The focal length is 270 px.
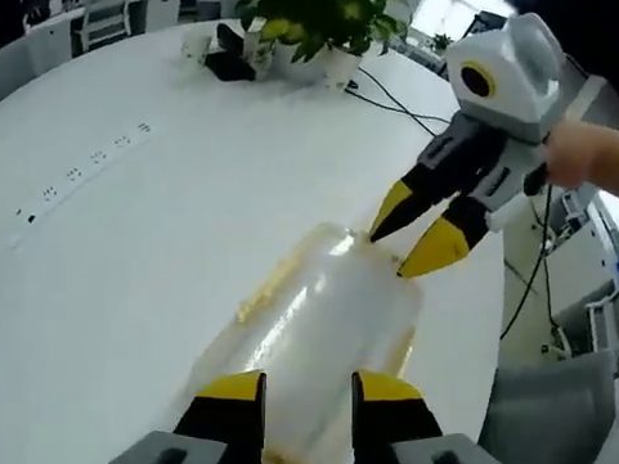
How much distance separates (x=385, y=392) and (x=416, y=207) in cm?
14.3

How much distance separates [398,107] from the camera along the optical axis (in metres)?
0.645

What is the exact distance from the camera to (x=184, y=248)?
0.244 m

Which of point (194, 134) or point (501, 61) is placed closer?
point (501, 61)

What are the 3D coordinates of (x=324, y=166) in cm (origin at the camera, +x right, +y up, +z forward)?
(2.2, 9.4, 38.1)

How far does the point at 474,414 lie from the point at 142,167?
49.9 cm

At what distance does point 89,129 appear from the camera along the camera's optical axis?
0.974ft

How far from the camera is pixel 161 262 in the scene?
0.228m

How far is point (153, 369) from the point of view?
172 mm

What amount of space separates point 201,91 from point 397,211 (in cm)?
42.4

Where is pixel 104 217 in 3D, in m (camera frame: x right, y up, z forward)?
(-0.220, 0.019, 0.232)

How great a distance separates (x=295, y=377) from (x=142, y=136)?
360 millimetres

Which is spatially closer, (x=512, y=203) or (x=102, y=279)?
(x=512, y=203)

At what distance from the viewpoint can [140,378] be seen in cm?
16.3

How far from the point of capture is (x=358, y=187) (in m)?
0.378

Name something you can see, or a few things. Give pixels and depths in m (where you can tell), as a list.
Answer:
- white power strip (83, 167): 0.257 m
- clear plastic container (317, 334)
- white table (95, 302): 0.183 m
- grey chair (546, 444)

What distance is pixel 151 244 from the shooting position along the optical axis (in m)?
0.235

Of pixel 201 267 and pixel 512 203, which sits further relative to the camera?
pixel 201 267
